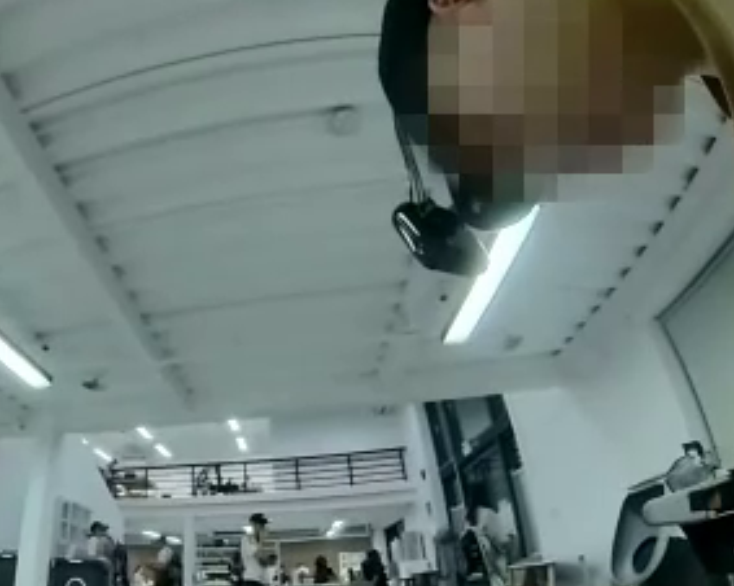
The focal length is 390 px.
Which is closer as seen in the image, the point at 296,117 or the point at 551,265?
the point at 296,117

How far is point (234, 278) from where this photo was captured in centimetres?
250.9

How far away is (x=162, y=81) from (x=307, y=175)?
848 mm

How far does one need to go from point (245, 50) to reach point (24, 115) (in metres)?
1.018

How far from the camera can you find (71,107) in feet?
4.571

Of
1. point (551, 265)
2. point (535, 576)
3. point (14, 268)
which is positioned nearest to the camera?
point (14, 268)

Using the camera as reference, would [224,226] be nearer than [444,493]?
Yes

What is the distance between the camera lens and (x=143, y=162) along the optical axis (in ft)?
5.666

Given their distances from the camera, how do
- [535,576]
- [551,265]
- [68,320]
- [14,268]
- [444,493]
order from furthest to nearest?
[444,493] > [535,576] > [551,265] > [68,320] > [14,268]

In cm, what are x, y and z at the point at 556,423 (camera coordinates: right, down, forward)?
(217.3, 132.5, 436.7)

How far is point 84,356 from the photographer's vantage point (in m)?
2.634

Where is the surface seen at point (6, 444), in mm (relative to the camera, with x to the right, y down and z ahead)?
(-4125, 1640, 2997)

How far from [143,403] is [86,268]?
2.185m

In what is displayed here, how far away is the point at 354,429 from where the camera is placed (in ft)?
16.265

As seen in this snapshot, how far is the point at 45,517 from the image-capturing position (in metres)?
2.440

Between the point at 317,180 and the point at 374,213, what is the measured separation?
1.418 ft

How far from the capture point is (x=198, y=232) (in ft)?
7.059

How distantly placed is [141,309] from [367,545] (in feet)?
13.614

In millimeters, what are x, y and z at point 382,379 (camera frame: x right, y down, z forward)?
(180, 866, 4052)

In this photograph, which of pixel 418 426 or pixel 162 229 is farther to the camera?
pixel 418 426

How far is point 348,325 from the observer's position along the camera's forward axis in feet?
10.651

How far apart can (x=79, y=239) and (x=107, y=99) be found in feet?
2.469

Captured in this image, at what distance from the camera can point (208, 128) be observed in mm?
1728
